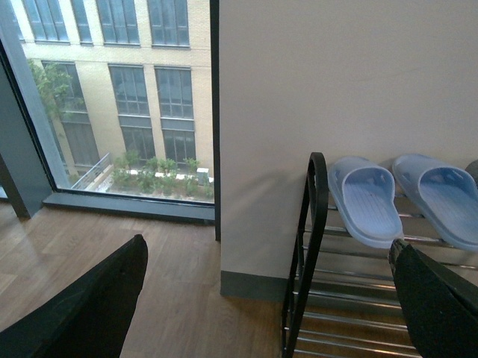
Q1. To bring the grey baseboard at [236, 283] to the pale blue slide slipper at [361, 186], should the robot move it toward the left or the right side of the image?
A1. right

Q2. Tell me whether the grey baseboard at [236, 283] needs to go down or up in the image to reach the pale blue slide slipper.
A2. up

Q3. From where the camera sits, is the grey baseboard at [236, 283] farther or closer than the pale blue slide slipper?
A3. farther

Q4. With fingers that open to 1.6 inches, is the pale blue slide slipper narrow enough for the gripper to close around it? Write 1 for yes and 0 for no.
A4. 0

